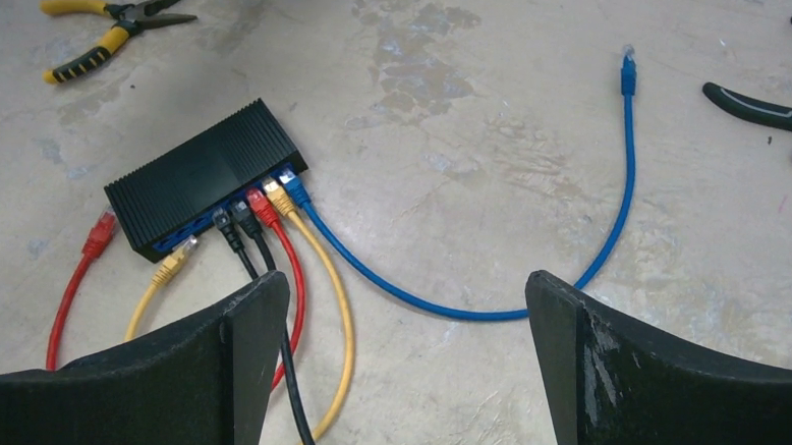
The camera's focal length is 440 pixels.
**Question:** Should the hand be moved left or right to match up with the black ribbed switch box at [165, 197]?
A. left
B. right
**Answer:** A

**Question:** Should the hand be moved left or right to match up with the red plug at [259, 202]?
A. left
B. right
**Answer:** A

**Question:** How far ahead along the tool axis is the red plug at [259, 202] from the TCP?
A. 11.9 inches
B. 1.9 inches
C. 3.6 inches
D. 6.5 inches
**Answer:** D

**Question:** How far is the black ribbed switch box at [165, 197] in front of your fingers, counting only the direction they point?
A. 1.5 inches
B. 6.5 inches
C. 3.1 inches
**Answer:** B

